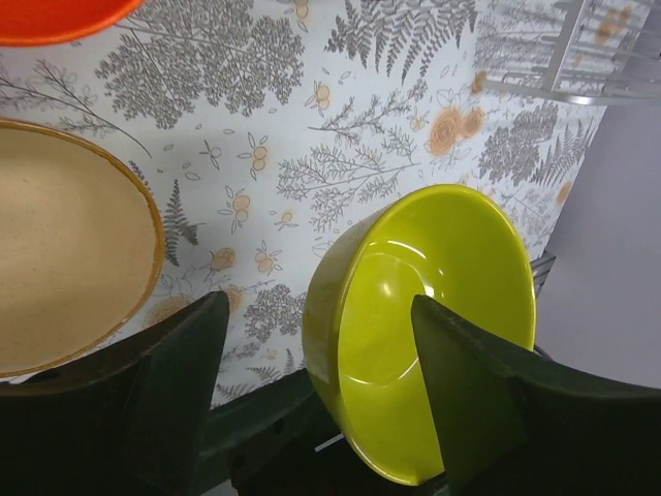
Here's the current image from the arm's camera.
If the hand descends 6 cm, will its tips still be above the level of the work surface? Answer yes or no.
Yes
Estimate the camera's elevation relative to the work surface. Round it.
Approximately 23 cm
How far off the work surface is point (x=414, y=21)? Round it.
Approximately 0 cm
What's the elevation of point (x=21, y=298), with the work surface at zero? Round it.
Approximately 3 cm
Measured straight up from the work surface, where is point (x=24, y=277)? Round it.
Approximately 2 cm
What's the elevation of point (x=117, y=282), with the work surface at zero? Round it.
Approximately 5 cm
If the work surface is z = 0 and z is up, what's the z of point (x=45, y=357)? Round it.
Approximately 6 cm
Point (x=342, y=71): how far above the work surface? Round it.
Approximately 0 cm
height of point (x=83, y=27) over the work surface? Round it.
Approximately 8 cm
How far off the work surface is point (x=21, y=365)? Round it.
Approximately 6 cm
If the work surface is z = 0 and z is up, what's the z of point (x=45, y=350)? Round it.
Approximately 6 cm
